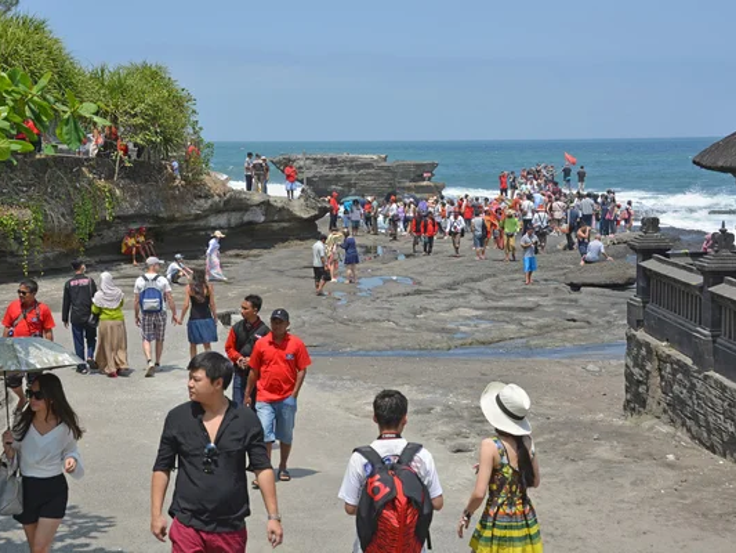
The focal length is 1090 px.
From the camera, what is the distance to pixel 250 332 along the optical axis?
10.1 m

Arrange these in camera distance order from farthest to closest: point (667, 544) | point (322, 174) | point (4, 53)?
1. point (322, 174)
2. point (4, 53)
3. point (667, 544)

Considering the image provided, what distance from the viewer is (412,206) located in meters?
41.4

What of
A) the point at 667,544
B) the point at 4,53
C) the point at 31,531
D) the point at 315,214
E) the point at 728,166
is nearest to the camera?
the point at 31,531

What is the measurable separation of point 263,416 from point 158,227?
22974mm

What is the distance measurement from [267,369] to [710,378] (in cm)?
499

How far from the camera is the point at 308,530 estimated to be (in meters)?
8.49

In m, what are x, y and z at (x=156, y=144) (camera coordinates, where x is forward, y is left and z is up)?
(30.97, 6.01, 3.75)

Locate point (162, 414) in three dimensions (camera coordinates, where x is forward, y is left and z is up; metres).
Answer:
(12.60, 2.38, -1.59)

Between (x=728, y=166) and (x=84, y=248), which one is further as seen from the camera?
(x=84, y=248)

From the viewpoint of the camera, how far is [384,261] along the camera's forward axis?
3306 centimetres

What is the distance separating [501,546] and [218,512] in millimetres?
1647

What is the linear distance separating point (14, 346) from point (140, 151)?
24684mm

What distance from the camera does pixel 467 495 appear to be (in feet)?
32.5

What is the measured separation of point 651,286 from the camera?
45.6ft

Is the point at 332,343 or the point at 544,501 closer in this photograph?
the point at 544,501

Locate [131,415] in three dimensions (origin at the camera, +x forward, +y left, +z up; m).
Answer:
(12.49, 2.71, -1.59)

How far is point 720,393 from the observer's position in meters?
11.2

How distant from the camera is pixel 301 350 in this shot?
940cm

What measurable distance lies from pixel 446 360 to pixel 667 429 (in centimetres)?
629

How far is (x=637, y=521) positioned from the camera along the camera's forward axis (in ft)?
30.1

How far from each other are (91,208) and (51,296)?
4.82 meters

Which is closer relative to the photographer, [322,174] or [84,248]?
[84,248]
